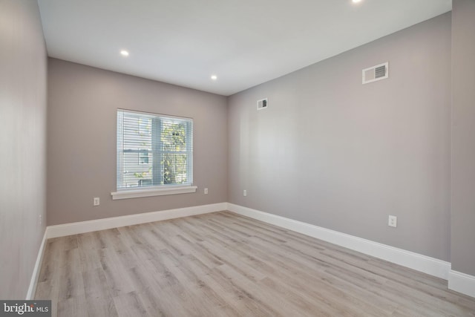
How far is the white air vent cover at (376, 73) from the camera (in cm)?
274.0
